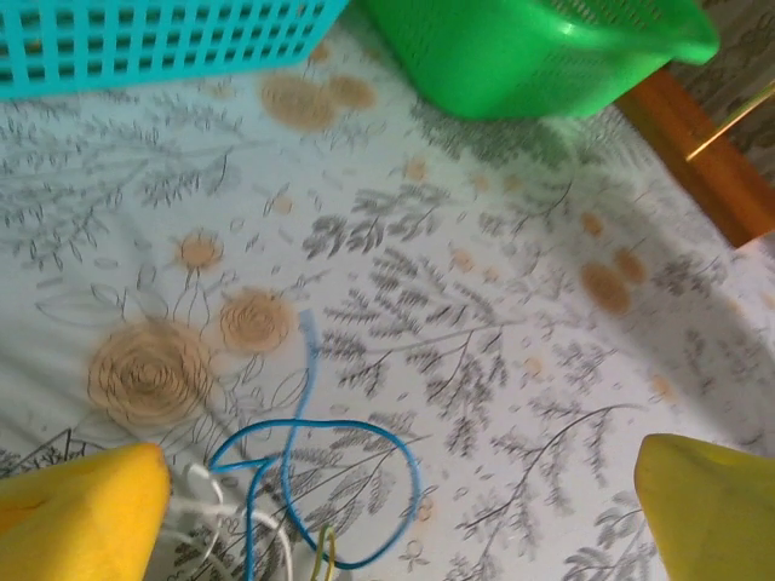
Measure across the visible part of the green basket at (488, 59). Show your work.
True span ~ 21.8 cm
Edges: (400, 59), (710, 59)
Apparent span = 710 - 400 = 310 px
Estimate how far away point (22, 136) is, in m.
0.19
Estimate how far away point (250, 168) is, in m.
0.23
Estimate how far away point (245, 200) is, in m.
0.22
